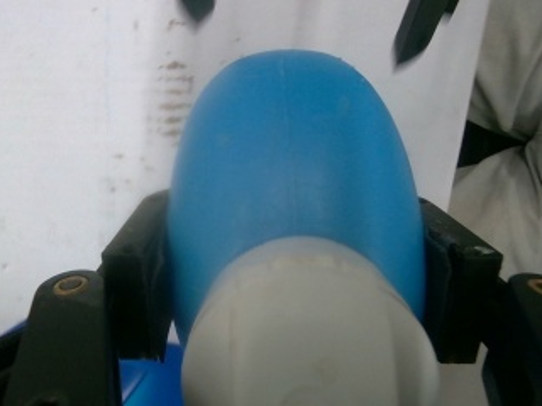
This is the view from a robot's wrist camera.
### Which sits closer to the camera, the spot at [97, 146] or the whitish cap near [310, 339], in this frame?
the whitish cap near [310, 339]

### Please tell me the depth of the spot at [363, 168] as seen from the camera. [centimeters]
about 8.2 cm

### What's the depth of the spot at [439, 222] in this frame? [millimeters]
about 91 mm

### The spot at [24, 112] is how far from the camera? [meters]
about 0.322 m

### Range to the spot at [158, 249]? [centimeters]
about 8.2 cm

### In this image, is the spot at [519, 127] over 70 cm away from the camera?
no

